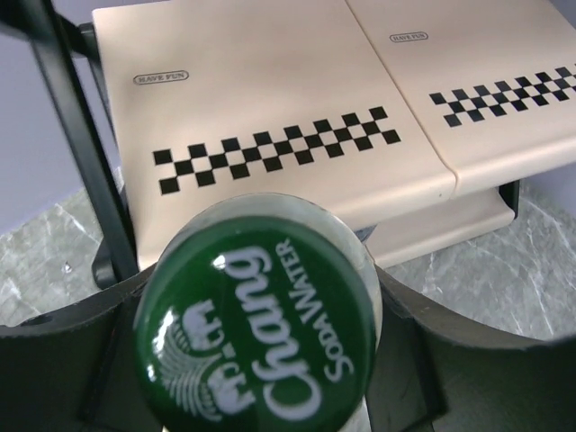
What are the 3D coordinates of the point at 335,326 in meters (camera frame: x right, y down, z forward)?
(0.010, 0.023, 0.076)

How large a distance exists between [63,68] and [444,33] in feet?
1.073

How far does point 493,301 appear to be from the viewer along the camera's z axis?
46.8 centimetres

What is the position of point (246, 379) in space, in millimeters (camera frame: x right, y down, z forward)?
(-8, 33, 72)

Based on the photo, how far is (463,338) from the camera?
0.208ft

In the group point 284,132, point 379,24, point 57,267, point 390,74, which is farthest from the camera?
point 57,267

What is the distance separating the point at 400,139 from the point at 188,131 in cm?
16.1

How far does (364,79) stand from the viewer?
0.299m

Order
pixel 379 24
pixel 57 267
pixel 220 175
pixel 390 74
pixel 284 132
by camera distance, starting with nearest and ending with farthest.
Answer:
pixel 220 175, pixel 284 132, pixel 390 74, pixel 379 24, pixel 57 267

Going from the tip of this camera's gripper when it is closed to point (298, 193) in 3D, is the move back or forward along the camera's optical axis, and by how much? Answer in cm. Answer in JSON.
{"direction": "forward", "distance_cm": 9.5}

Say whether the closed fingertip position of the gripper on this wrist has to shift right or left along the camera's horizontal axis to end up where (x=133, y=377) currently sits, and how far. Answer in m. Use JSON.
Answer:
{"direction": "left", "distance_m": 0.032}

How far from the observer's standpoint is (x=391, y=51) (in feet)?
1.040

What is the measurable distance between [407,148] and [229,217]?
0.223 metres

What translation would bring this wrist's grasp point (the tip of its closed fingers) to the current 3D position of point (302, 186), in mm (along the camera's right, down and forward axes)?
(17, -40, 98)

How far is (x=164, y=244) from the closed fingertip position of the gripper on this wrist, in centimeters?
9.6

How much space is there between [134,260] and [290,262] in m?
0.162

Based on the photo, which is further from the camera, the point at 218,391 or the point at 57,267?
the point at 57,267

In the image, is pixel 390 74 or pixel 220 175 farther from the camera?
pixel 390 74

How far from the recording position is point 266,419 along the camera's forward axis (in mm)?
72

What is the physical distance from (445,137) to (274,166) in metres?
0.142

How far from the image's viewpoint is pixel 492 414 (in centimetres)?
5.1

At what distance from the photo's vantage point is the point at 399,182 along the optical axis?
255mm

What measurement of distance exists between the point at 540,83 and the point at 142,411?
39.9 centimetres

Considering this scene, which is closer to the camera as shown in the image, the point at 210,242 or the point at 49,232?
the point at 210,242

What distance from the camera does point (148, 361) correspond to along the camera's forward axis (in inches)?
2.92

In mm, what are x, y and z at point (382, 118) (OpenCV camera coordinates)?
(77, -80, 283)

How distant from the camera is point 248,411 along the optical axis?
7.2cm
